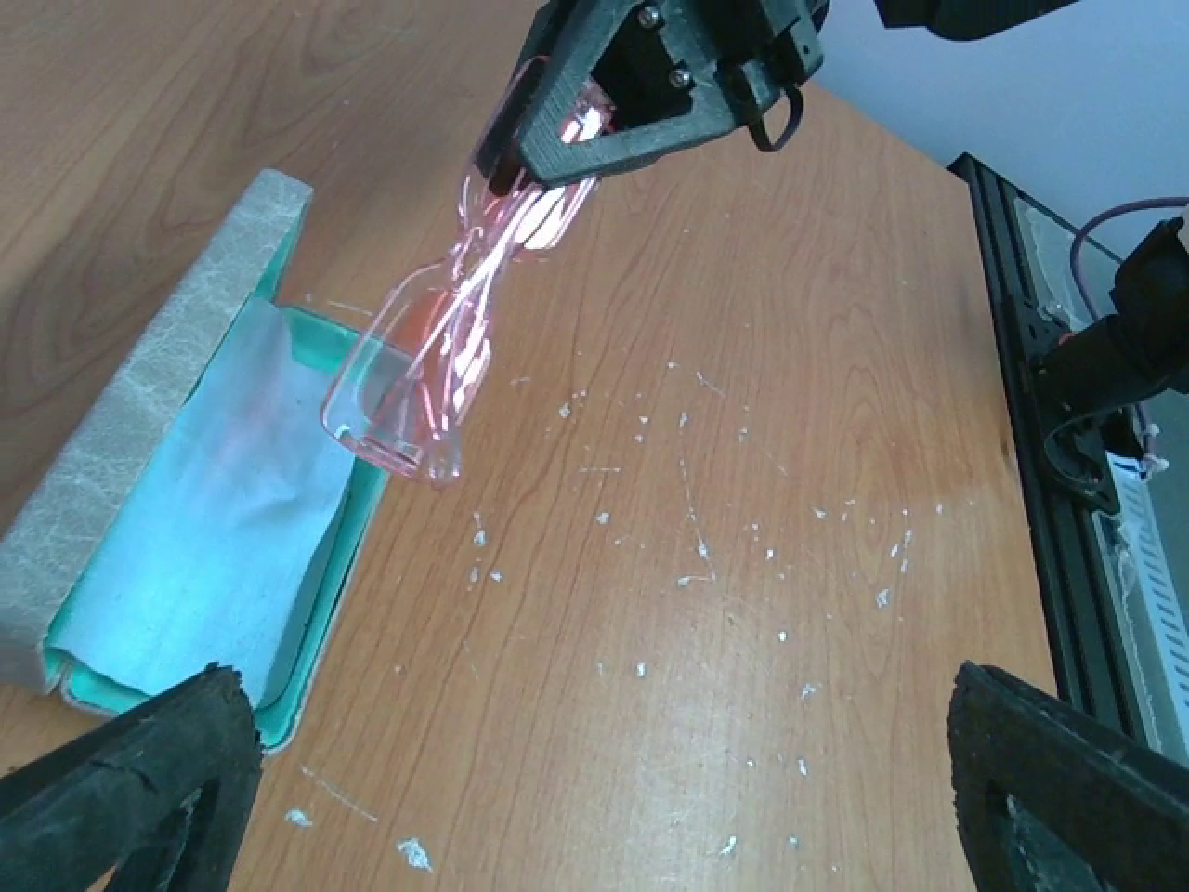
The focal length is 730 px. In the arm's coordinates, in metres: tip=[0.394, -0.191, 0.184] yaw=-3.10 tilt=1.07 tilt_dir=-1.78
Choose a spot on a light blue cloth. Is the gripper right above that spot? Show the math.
Light blue cloth: at (205, 575)
Spot straight below the gripper: (368, 834)
Error right in the picture ~ -0.067 m
Error up in the picture ~ 0.073 m
Picture right, in the arm's axes = (cos(yaw), sin(yaw)) = (cos(-3.10), sin(-3.10)) = (-0.999, -0.042)
Picture up, in the arm's axes = (-sin(yaw), cos(yaw)) = (0.042, -0.999)
Move = error right * picture right + error up * picture up = -0.067 * (-0.999, -0.042) + 0.073 * (0.042, -0.999) = (0.070, -0.070) m
New position = tip + move = (0.394, -0.191) + (0.070, -0.070) = (0.464, -0.261) m
Distance to move = sqrt(0.070**2 + (-0.070)**2) = 0.099 m
Lined up (within 0.02 m)? 0.099 >= 0.02, so no
